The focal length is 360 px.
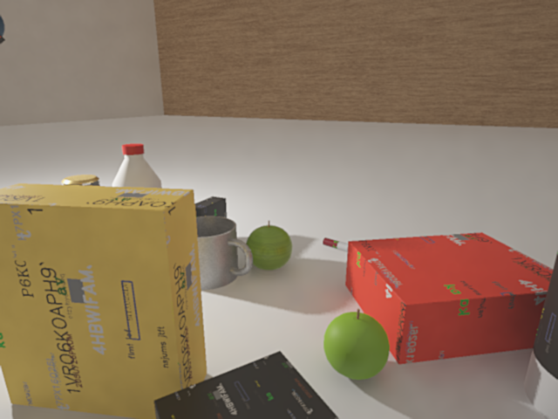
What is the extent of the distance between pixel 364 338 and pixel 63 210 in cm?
26.4

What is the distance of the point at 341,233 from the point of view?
707 mm

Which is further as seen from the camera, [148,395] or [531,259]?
[531,259]

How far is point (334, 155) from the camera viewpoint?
160.6 cm

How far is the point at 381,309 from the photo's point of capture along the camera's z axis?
39.6 centimetres

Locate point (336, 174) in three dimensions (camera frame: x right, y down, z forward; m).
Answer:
(0.198, -0.121, 1.236)

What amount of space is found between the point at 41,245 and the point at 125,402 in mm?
145

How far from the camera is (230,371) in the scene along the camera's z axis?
0.879 feet

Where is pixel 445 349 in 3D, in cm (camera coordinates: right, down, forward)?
(16.9, 14.2, 36.7)

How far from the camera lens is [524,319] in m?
0.371

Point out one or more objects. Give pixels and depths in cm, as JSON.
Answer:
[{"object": "box", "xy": [448, 294], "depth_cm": 36.0}, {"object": "mug", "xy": [220, 251], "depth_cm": 49.4}]

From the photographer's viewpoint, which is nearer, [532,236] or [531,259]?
[531,259]

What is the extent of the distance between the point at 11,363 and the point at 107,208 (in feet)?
0.578

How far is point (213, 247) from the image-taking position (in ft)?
1.596

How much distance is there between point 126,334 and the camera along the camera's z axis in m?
0.277

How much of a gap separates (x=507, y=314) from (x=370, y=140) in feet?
6.087

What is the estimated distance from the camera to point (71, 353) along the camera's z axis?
28.9 centimetres

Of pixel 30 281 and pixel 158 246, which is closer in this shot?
pixel 158 246
